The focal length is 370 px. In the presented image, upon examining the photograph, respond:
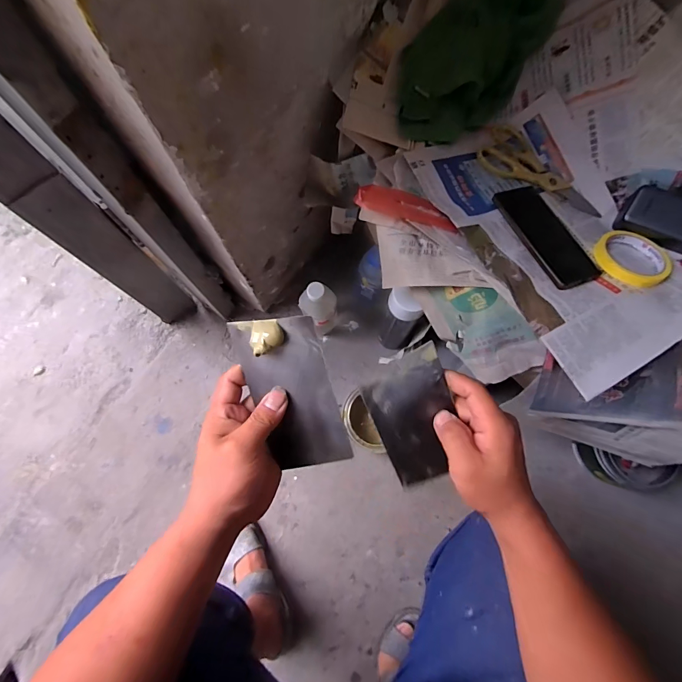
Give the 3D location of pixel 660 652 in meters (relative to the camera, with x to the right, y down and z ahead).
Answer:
(0.646, 0.631, 0.750)

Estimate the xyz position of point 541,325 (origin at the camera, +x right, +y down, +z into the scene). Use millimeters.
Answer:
(231, -17, 428)

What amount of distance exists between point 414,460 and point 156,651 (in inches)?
9.94

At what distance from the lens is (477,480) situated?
0.30 m

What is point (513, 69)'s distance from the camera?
53.4 centimetres

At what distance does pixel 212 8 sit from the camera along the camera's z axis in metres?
0.33

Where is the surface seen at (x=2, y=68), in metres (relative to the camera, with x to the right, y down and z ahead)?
(-0.271, -0.219, 0.297)

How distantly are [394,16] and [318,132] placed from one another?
0.19 meters

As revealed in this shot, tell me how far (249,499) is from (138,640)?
4.88 inches

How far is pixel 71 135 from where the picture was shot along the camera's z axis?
36.9 centimetres

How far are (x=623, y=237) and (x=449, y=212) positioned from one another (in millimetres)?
269

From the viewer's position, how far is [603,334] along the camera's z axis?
440 mm

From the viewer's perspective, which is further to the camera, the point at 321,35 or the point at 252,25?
the point at 321,35

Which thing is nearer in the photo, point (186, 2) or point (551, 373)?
point (186, 2)

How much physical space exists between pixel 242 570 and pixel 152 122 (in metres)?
0.71

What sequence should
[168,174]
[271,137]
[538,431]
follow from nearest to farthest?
[168,174] → [271,137] → [538,431]

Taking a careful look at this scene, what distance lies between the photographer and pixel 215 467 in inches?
11.06

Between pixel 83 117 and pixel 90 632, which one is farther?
pixel 83 117

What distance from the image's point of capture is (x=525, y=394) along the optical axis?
0.53m

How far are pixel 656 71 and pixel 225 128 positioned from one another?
1.801 ft

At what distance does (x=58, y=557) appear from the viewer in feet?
2.43

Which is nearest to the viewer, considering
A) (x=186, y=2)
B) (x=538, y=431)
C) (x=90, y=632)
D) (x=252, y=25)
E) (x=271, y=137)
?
(x=90, y=632)

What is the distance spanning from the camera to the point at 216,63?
1.189ft
